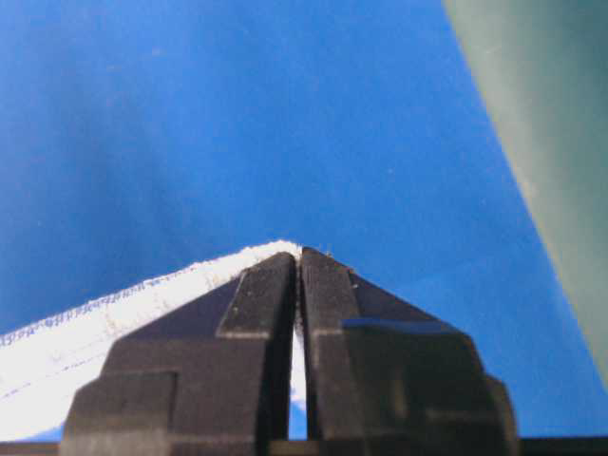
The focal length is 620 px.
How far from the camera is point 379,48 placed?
0.339 m

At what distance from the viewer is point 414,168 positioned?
1.052ft

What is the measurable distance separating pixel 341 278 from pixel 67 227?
208 millimetres

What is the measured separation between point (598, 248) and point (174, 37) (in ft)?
0.811

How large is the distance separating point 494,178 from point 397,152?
0.174 ft

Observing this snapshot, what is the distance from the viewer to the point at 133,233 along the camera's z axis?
29.1 centimetres

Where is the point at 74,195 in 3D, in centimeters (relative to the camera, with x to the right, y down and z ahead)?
(-10.7, -2.0, 29.2)

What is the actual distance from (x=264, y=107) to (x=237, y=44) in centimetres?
4.0

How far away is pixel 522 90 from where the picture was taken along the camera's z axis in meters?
0.339

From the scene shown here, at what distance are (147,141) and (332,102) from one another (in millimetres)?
97

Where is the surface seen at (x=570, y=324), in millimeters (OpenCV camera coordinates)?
(135, 44, 309)

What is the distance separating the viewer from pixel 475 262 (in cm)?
31.1

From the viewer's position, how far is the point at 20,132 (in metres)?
0.296

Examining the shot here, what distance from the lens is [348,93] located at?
328 mm

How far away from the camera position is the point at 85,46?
31.6cm

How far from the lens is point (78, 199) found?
0.292m

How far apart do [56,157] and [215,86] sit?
0.282 feet

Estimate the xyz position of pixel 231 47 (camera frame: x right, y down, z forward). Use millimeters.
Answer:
(-36, -101, 327)
